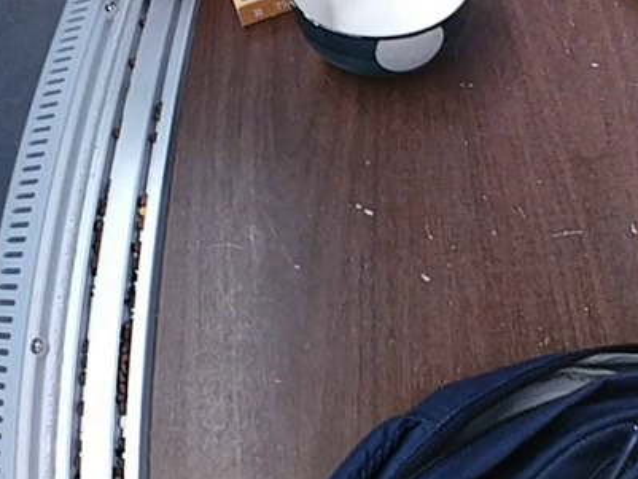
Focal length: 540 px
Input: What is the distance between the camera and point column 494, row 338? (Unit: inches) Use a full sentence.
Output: In camera coordinates, point column 494, row 338 has a depth of 10.9 inches.
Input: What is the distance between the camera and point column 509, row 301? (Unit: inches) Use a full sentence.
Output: In camera coordinates, point column 509, row 301 has a depth of 11.1 inches.
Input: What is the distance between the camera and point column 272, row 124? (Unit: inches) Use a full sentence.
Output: In camera coordinates, point column 272, row 124 has a depth of 13.4 inches.
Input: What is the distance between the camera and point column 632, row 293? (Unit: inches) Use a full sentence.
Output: In camera coordinates, point column 632, row 293 has a depth of 10.7 inches.
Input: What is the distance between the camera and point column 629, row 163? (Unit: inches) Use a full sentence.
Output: In camera coordinates, point column 629, row 163 has a depth of 11.8 inches.
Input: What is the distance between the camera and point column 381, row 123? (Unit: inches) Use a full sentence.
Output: In camera coordinates, point column 381, row 123 has a depth of 13.0 inches.
